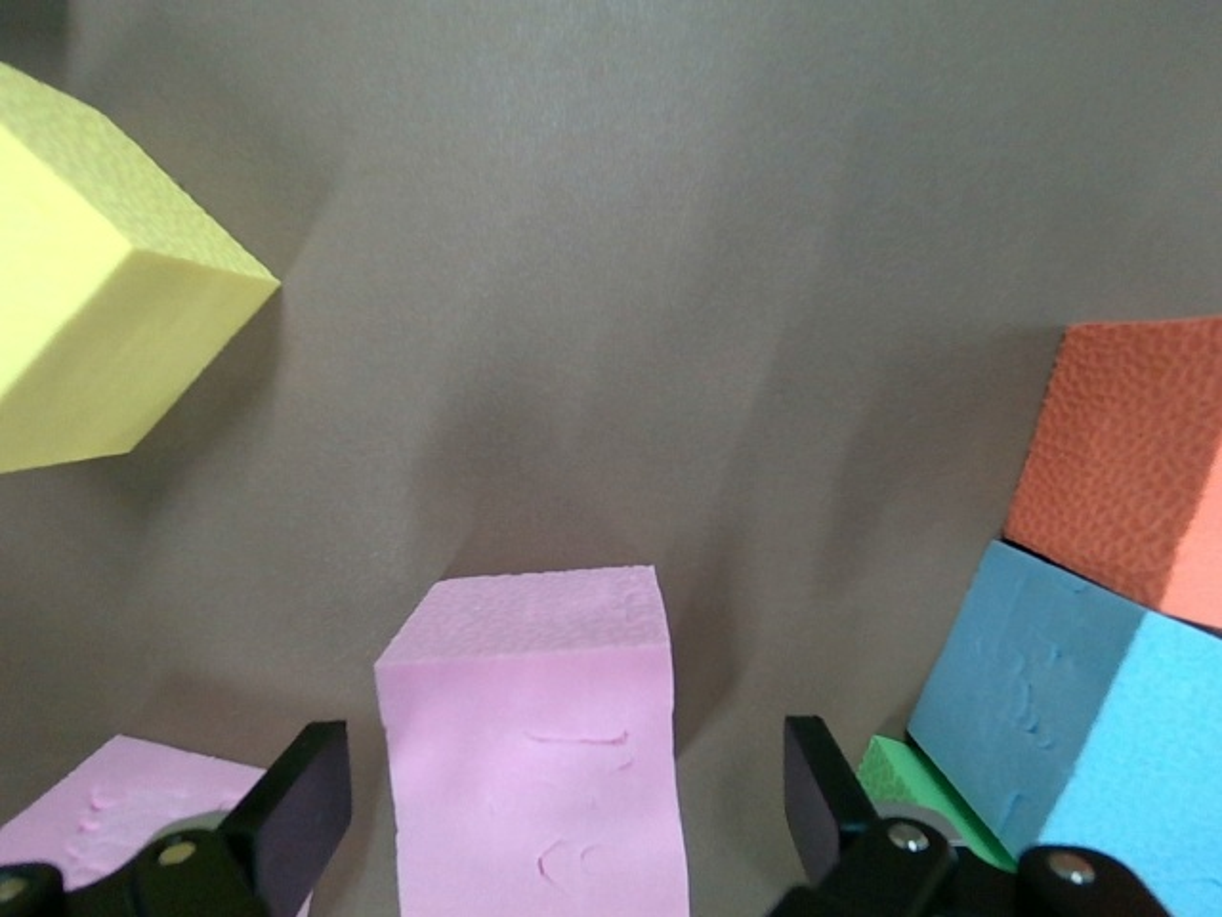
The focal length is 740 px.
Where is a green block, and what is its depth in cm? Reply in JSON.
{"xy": [898, 774], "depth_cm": 19.1}
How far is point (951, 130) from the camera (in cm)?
18.6
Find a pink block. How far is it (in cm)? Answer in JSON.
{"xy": [524, 686], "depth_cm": 14.2}
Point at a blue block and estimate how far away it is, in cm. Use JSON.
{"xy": [1072, 702], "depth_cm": 15.6}
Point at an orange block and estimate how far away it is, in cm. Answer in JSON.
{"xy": [1117, 501], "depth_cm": 16.4}
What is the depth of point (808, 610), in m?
0.204
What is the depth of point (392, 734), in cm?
14.2
